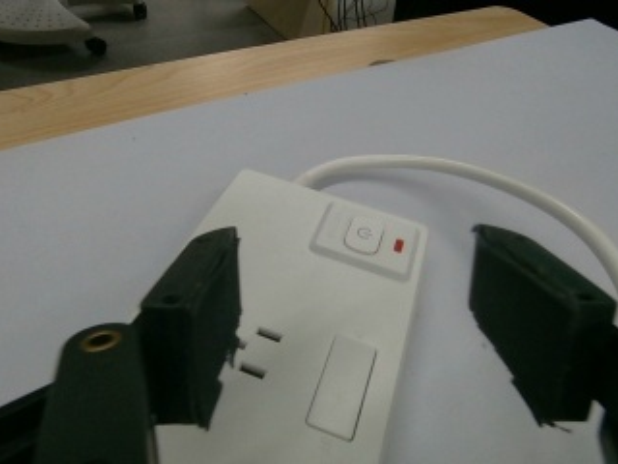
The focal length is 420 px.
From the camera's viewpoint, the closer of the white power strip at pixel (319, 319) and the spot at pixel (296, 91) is the white power strip at pixel (319, 319).
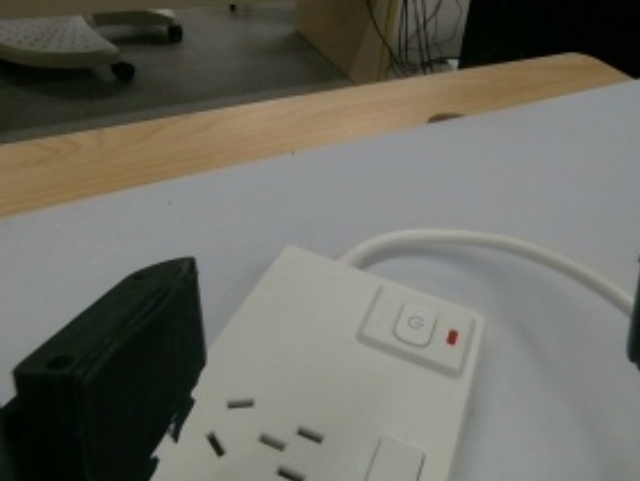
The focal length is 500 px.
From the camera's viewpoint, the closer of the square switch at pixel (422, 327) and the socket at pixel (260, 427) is the socket.
